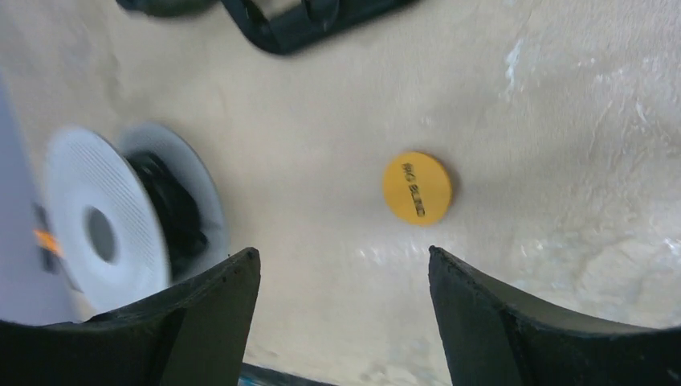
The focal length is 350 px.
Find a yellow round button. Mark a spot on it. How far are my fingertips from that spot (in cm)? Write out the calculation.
Where the fingertips would meet: at (342, 259), depth: about 14.8 cm
Yellow round button: at (417, 182), depth: about 22.0 cm
Forward = object depth - fingertip depth = 22.0 - 14.8 = 7.2 cm
Right of the fingertips: about 4.6 cm
Down from the fingertips: about -3.6 cm
Straight-line distance = sqrt(forward^2 + right^2 + down^2) = sqrt(7.2^2 + 4.6^2 + (-3.6)^2) = 9.3 cm
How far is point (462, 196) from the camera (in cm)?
21.3
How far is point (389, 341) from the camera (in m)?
0.267
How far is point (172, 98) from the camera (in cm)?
32.6
